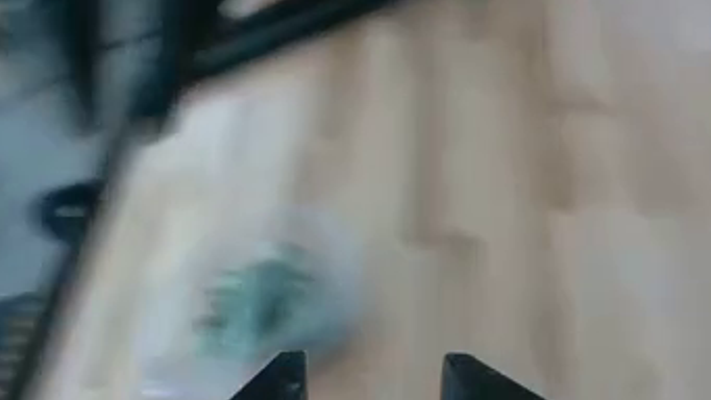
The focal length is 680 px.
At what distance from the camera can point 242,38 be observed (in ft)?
2.156

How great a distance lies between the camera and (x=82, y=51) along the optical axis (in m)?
0.283

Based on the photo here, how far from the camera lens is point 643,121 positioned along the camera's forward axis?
0.388 meters

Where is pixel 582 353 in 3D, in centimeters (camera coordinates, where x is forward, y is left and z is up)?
(31.7, -10.6, -7.2)

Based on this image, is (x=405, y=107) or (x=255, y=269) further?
(x=405, y=107)

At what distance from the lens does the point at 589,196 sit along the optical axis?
373mm

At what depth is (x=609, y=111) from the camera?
15.96 inches

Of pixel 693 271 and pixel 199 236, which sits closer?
pixel 693 271

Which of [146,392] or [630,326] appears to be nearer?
[630,326]

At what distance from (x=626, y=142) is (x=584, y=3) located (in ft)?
0.450

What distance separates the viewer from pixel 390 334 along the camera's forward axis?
1.228 ft

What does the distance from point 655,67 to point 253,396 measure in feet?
1.273

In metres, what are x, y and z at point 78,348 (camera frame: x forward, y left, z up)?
(0.500, 0.214, -0.115)

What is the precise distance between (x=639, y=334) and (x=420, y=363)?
0.107 metres

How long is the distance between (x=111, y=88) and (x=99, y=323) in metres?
0.278

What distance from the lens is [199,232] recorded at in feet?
1.719

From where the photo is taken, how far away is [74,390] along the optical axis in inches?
18.57
